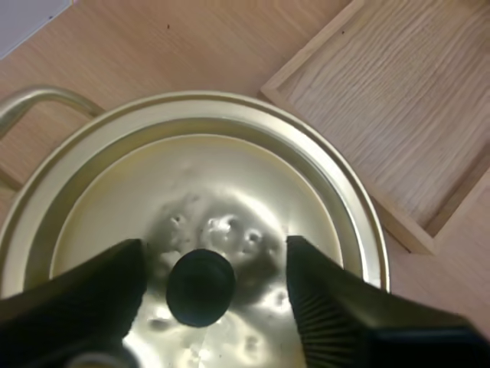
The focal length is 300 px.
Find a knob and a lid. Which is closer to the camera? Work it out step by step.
Knob: at (200, 285), depth ≈ 10.9 cm
Lid: at (229, 175), depth ≈ 14.0 cm
Compare the depths: 10.9 < 14.0
Answer: knob
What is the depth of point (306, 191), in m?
0.145
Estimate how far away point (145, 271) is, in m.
0.127
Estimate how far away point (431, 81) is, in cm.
23.0
